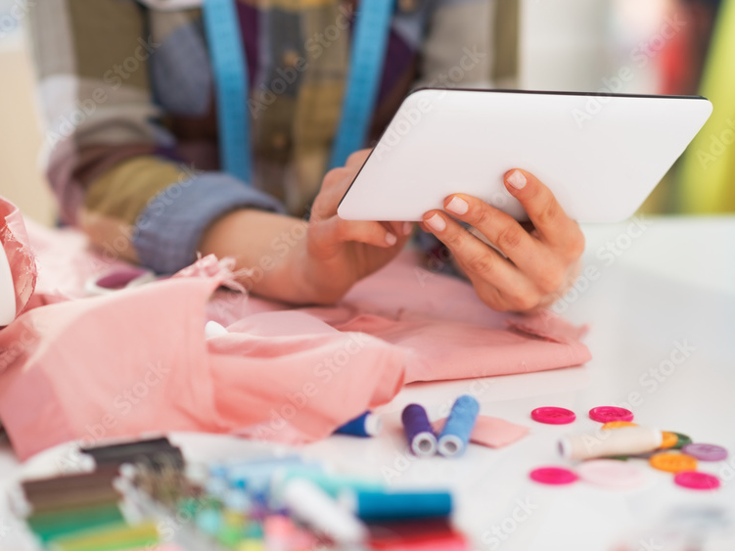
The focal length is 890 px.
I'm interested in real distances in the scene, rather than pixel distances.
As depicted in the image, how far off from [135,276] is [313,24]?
350mm

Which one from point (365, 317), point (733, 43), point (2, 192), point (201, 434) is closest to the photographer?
point (201, 434)

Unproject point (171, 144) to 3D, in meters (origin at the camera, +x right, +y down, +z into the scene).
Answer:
(-0.19, -0.13, 0.88)

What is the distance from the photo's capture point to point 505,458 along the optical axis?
0.44 metres

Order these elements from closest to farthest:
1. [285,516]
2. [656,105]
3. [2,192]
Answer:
1. [285,516]
2. [656,105]
3. [2,192]

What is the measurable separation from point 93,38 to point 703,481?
0.66 metres

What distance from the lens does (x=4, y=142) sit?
48.2 inches

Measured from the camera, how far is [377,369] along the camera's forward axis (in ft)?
1.54

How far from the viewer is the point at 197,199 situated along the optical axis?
2.35 feet

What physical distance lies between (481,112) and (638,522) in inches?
8.8

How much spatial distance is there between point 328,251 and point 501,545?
30 centimetres

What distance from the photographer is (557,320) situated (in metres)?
0.65

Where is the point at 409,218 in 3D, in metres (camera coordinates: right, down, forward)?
(0.03, -0.04, 0.56)

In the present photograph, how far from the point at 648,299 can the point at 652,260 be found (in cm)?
16

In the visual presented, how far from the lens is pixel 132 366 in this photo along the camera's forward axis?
0.45 m

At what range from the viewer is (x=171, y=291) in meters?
0.47

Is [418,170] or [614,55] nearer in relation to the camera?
[418,170]

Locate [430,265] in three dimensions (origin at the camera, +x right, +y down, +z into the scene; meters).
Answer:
(0.05, -0.01, 0.79)

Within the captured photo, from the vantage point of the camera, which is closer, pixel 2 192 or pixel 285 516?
pixel 285 516

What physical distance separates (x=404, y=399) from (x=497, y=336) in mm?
121

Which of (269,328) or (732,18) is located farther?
(732,18)

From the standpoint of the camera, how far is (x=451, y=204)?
0.54 metres

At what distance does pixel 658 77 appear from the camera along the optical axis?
2151 millimetres
